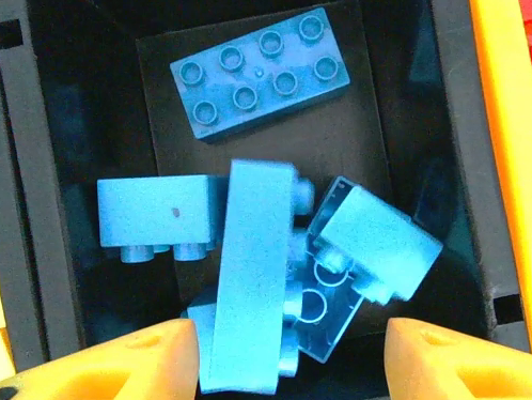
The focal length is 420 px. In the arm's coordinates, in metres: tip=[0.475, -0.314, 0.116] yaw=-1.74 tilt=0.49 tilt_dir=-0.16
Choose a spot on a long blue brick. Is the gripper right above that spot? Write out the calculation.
Long blue brick: at (247, 279)
Going straight down, the gripper lands at: (290, 305)
Offset right in the image ≈ -0.013 m
Offset up in the image ≈ 0.008 m
Image right, in the arm's axes = (cos(yaw), sin(yaw)) = (cos(-1.74), sin(-1.74)) = (-0.168, -0.986)
Image up, in the arm's axes = (-sin(yaw), cos(yaw)) = (0.986, -0.168)
Move = offset right · image right + offset up · image up = -0.013 · (-0.168, -0.986) + 0.008 · (0.986, -0.168) = (0.010, 0.011) m
Target = tip + move = (0.475, -0.314) + (0.010, 0.011) = (0.485, -0.303) m
Length of the move = √(0.010² + 0.011²) = 0.015 m
Lined up (within 0.02 m)? 0.015 < 0.02, so yes
